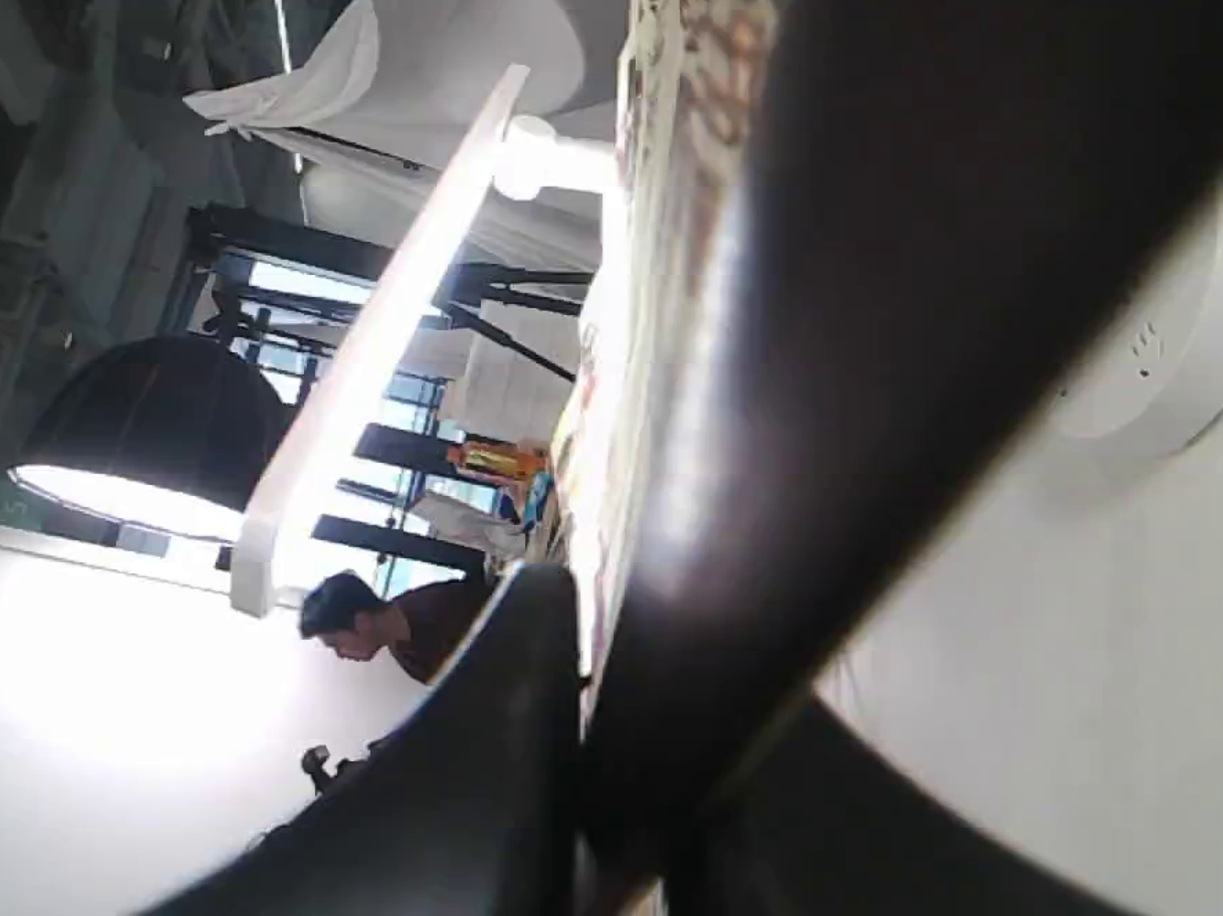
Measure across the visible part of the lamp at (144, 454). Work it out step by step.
Actual span ≈ 55.6 cm
Endpoints: (116, 519), (196, 337)
Apparent span = √((196 − 116)² + (519 − 337)²) = 199 px
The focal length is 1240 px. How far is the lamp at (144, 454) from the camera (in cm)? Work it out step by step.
Depth = focal length × actual span / apparent span = 1240 × 55.6 / 199 = 346.5 cm
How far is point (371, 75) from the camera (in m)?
2.16
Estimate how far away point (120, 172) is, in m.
4.95
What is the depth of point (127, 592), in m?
3.64
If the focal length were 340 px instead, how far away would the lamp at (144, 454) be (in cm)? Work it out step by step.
Depth = focal length × actual span / apparent span = 340 × 55.6 / 199 = 95.0 cm
